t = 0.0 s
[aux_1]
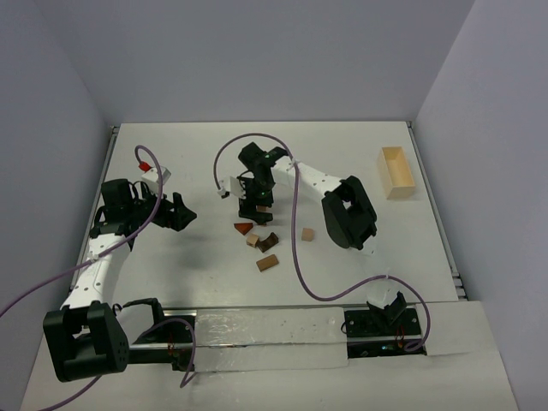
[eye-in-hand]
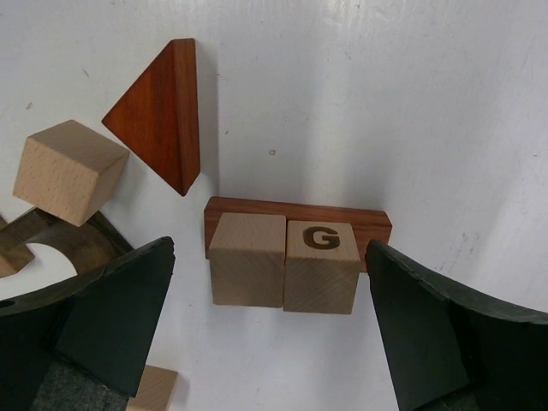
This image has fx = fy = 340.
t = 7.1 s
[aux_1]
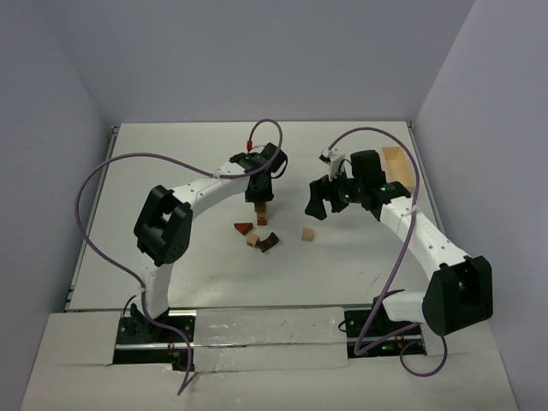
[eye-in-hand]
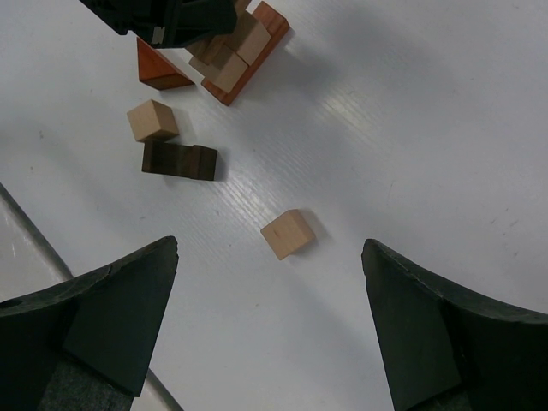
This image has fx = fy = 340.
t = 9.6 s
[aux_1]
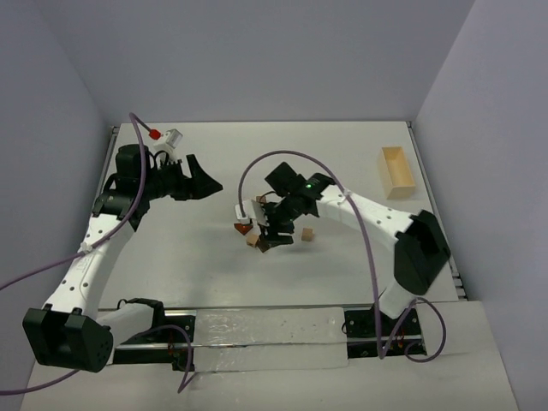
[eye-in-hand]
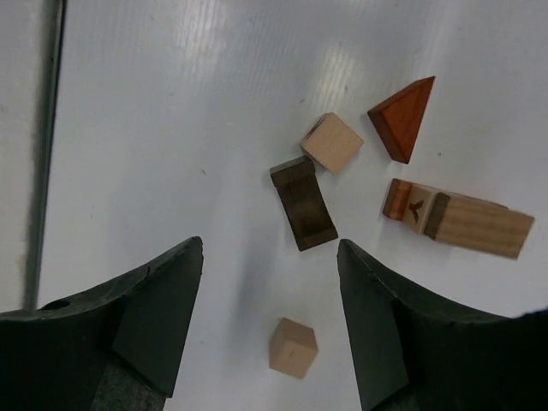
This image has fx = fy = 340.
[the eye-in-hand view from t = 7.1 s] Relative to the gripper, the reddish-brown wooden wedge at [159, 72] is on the left.
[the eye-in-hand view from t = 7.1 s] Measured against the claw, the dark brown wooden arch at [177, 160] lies left.
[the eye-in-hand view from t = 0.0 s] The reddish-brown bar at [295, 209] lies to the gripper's right.
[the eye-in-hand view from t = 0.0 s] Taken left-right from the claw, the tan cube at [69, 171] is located 8 centimetres to the left.
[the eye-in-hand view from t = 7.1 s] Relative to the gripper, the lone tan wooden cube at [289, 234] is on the right.
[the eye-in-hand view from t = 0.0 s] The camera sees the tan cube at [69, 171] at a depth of 13 centimetres.
